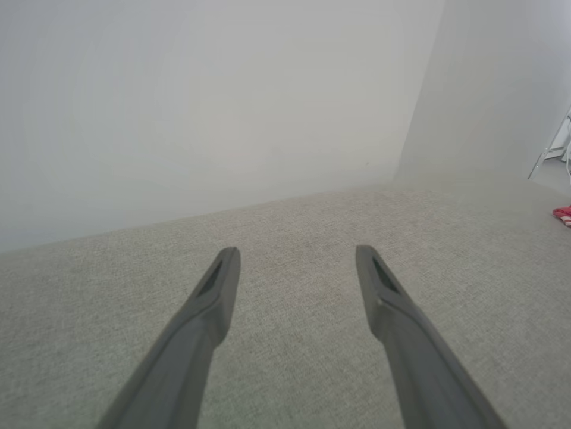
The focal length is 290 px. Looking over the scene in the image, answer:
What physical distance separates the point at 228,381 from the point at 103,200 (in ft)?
1.123

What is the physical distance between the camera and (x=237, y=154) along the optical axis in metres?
0.464

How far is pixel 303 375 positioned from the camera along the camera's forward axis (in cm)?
16.2

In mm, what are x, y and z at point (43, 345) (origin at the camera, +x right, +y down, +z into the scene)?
(-141, 76, 175)

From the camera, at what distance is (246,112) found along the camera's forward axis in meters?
0.434

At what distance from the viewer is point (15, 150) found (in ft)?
1.081

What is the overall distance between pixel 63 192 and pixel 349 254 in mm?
359

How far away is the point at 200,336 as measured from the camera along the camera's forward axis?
72 mm

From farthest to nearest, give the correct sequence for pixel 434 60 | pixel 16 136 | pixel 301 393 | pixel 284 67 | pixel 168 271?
pixel 434 60 > pixel 284 67 > pixel 16 136 > pixel 168 271 > pixel 301 393

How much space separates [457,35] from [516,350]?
25.53 inches

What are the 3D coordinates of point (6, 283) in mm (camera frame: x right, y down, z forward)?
(-204, 51, 219)

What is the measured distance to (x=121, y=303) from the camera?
7.96 inches

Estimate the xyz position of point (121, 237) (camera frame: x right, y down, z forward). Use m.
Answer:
(-0.147, 0.021, 0.271)

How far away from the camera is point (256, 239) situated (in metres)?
0.268

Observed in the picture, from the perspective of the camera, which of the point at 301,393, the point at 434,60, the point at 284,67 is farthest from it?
the point at 434,60

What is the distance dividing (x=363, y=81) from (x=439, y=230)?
331 millimetres

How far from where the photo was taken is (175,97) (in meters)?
0.379

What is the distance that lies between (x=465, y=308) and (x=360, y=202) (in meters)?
0.159

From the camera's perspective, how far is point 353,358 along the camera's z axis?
171 mm

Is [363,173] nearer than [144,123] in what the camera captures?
No

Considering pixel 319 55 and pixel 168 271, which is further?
pixel 319 55

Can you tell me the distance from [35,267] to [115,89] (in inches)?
8.50

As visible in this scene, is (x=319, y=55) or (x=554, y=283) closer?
(x=554, y=283)
